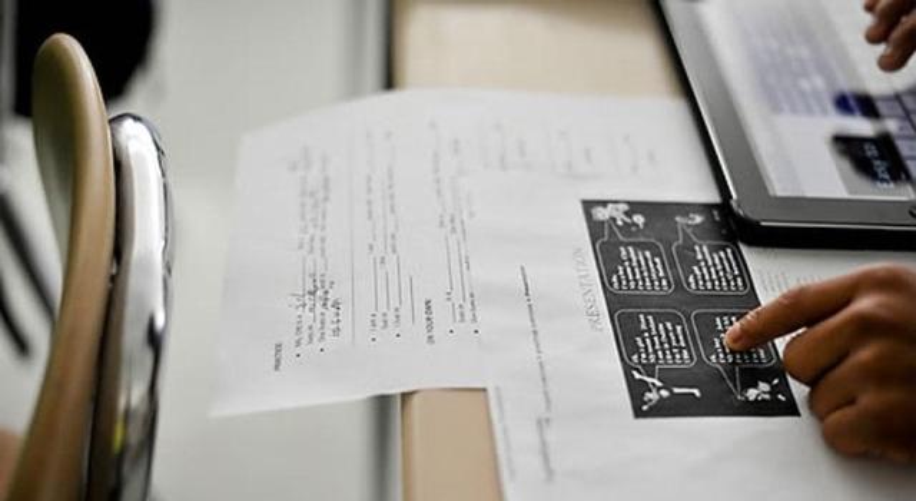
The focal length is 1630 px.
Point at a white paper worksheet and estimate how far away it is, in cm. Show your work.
Pixel: (395, 232)
Opposite edges: (219, 344), (683, 103)
Span in pixels = √((683 − 219)² + (344 − 103)²) = 523 px
Actual span ≈ 25.0 cm
Depth = focal length × actual span ÷ span in pixels = 1630 × 25.0 ÷ 523 = 77.9 cm
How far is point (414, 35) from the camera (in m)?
0.89
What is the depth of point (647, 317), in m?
0.74
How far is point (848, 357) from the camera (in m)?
0.70
